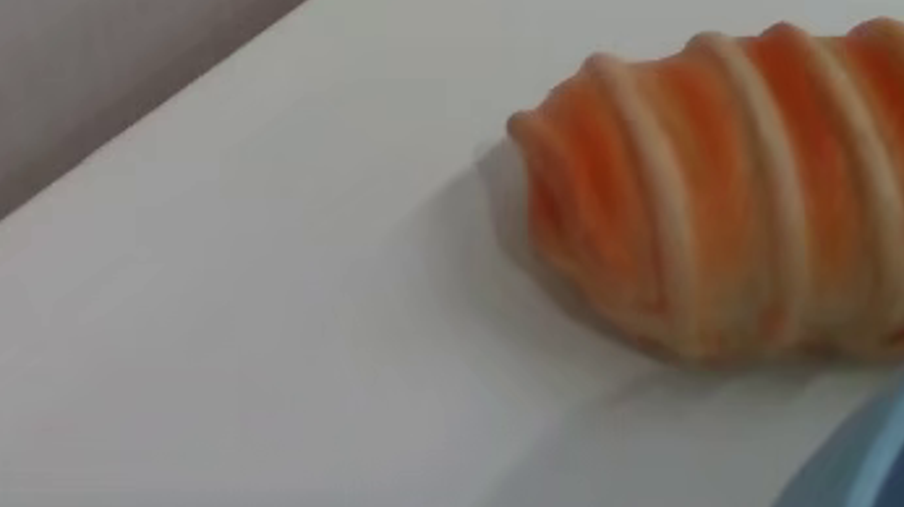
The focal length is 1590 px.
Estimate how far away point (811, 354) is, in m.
0.299
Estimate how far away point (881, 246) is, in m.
0.277
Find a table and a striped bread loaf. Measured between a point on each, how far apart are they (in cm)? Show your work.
Table: pixel (121, 403), depth ~ 29.6 cm
Striped bread loaf: pixel (826, 184), depth ~ 28.0 cm
Difference across the image ~ 13.2 cm
Depth difference = 29.6 - 28.0 = 1.6 cm
Distance = sqrt(difference across the image**2 + depth difference**2) = sqrt(13.2**2 + 1.6**2) = 13.3 cm
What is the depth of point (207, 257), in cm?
31.6
